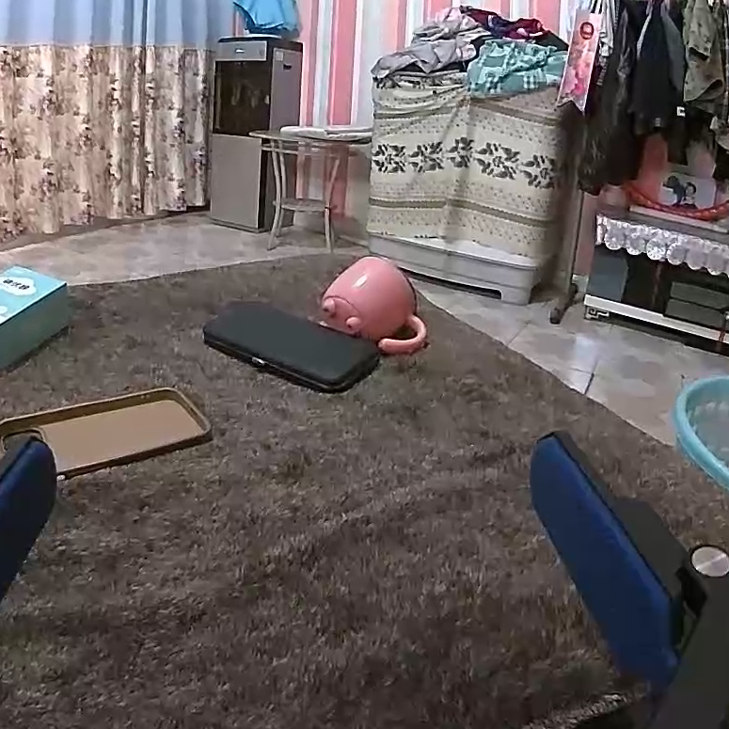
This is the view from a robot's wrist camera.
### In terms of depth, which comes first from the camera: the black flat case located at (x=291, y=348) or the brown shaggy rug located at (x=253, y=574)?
The brown shaggy rug.

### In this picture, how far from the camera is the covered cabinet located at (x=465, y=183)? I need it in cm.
~215.9 centimeters.

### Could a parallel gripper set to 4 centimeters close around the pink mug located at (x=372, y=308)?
No.

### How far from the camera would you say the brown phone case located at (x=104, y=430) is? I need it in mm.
~394 millimeters.

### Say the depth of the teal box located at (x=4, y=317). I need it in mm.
~452 millimeters.

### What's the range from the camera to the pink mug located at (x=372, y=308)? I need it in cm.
~52.6 centimeters.

